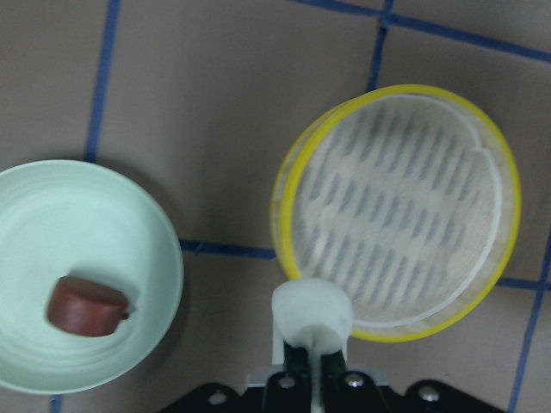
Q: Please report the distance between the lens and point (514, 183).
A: ~0.363 m
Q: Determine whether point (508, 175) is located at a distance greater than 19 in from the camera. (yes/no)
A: no
